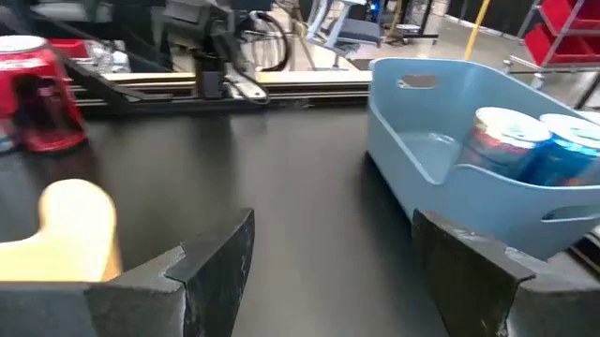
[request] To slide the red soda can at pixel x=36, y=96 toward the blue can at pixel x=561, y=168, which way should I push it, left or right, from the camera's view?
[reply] right
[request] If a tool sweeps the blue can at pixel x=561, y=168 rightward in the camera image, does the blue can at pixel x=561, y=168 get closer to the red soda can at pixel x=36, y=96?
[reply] no
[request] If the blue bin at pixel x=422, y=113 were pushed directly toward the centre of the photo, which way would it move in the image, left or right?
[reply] left
